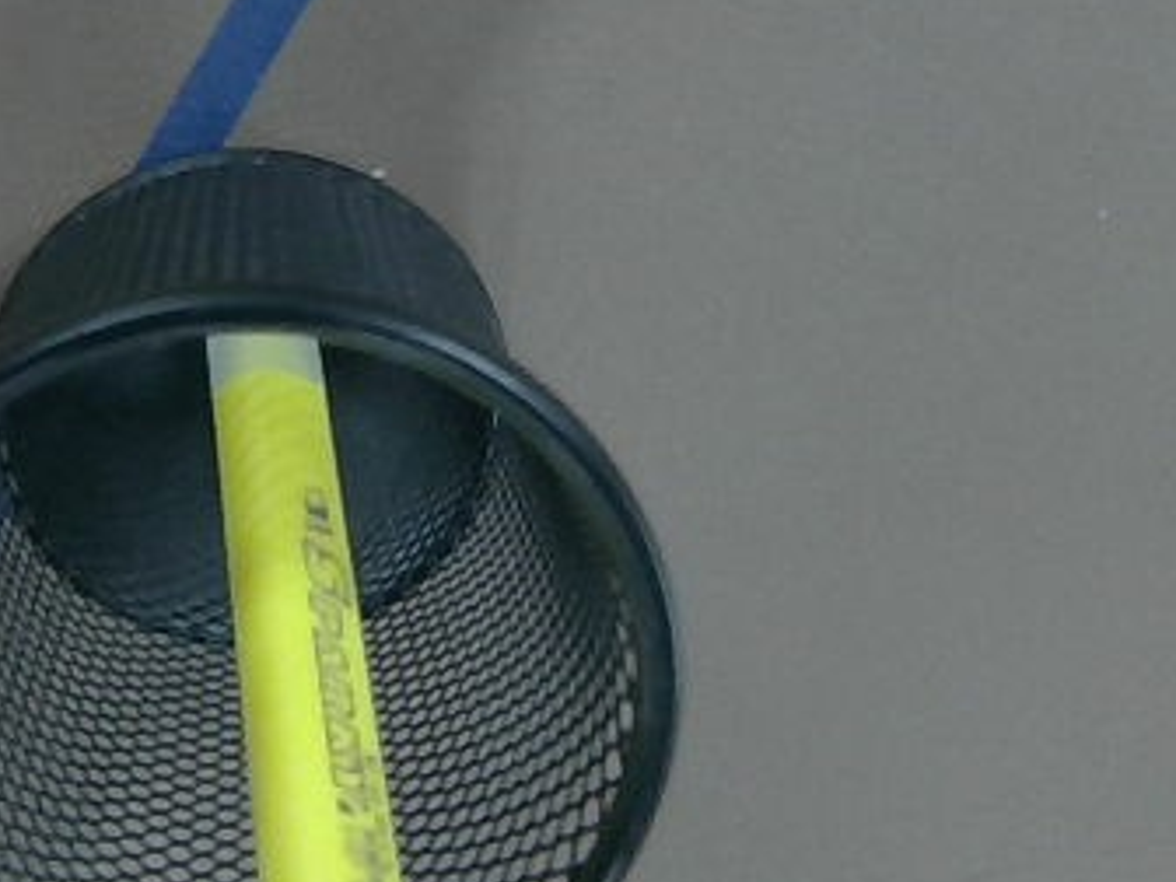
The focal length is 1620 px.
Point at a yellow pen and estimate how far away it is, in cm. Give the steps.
Pixel: (302, 729)
Endpoints: (243, 703), (367, 683)
Size in the image = sqrt((367 - 243)^2 + (703 - 683)^2) = 126 px
Physical size: about 1.4 cm
Depth = focal length * physical size / size in the image = 1620 * 1.4 / 126 = 18.0 cm
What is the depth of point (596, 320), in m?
0.261
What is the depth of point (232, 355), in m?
0.217
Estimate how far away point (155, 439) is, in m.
0.254
